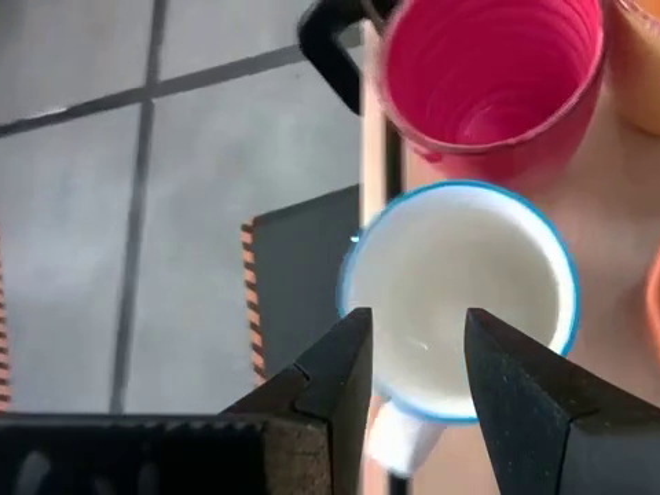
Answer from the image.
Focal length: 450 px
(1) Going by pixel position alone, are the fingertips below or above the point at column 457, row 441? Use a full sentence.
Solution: The fingertips appear above the point at column 457, row 441 in the picture.
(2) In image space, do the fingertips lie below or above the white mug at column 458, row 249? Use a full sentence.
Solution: The fingertips appear below the white mug at column 458, row 249 in the photo.
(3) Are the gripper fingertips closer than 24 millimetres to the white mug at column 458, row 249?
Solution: no
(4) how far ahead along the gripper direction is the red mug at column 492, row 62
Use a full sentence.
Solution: The remaining forward travel before the fingers are even with the red mug at column 492, row 62 is 13.7 centimetres.
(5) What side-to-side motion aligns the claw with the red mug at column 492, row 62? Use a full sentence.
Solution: Lining my fingers up with the red mug at column 492, row 62 takes a sideways move of 4.2 centimetres to the right.
